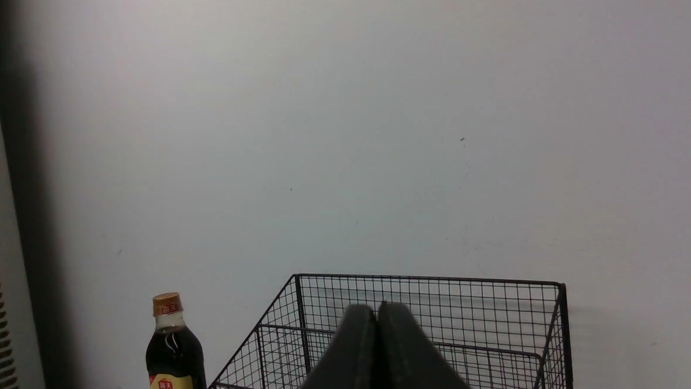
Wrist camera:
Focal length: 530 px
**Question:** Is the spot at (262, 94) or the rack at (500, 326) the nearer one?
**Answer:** rack at (500, 326)

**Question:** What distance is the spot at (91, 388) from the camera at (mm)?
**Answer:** 1107

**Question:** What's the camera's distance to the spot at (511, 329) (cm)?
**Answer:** 61.5

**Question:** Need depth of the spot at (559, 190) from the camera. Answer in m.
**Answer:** 0.569

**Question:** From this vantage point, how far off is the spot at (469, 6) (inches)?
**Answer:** 23.1

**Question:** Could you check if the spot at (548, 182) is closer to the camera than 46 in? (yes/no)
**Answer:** yes

